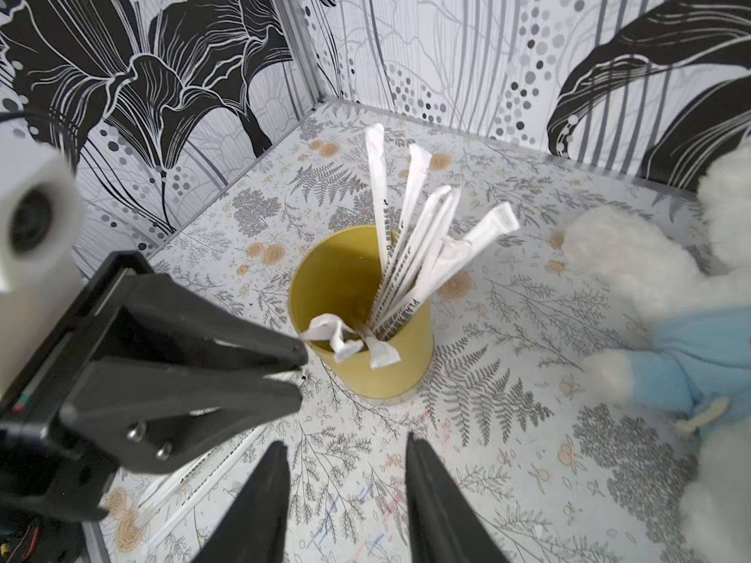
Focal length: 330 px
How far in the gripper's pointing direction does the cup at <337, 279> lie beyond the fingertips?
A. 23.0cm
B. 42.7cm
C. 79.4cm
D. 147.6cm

A. 23.0cm

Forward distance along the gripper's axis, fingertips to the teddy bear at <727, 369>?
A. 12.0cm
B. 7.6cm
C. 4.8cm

A. 12.0cm

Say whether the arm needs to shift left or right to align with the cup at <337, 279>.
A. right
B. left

B. left

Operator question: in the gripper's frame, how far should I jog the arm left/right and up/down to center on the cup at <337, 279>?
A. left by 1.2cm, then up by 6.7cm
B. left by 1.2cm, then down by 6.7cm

B. left by 1.2cm, then down by 6.7cm

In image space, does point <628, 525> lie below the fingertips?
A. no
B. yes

B. yes

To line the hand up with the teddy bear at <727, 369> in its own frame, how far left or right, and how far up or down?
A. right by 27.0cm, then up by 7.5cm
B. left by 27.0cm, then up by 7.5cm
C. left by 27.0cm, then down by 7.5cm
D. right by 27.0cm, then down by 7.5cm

D. right by 27.0cm, then down by 7.5cm

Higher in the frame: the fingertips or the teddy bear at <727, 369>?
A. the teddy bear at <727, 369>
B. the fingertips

A. the teddy bear at <727, 369>

